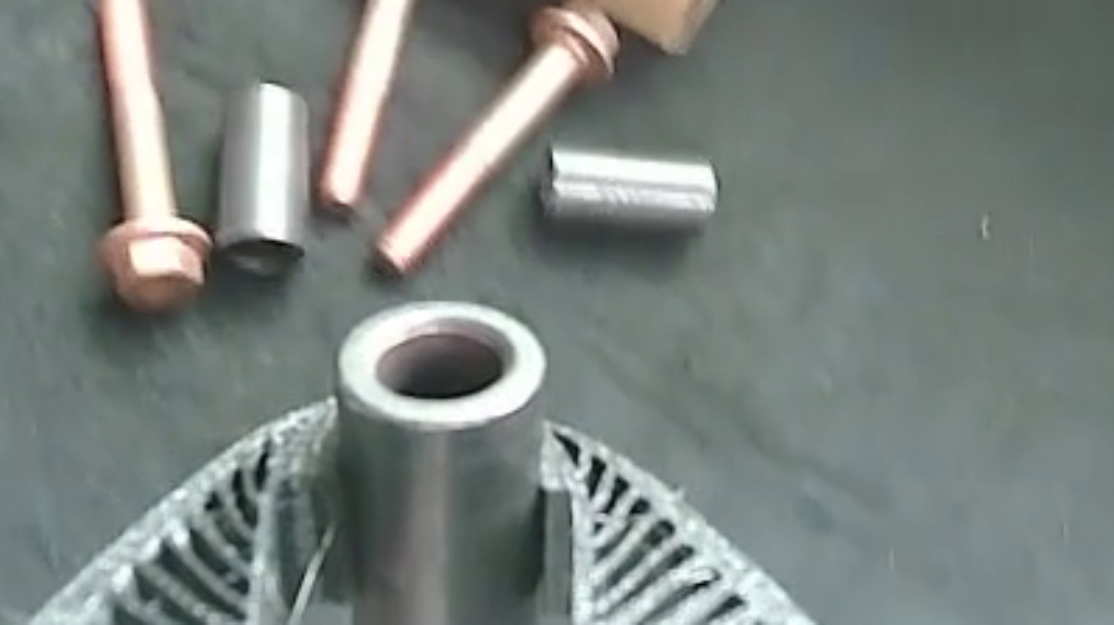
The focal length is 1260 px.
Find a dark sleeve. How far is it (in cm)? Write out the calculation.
Position in the image: (442, 537)
Endpoints: (335, 505), (544, 509)
Size in the image = sqrt((544 - 335)^2 + (509 - 505)^2) = 209 px
Real size ≈ 2.0 cm
Depth = focal length * real size / size in the image = 1260 * 2.0 / 209 = 12.1 cm
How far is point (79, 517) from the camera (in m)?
0.239
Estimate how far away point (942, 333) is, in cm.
29.0
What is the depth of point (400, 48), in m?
0.298
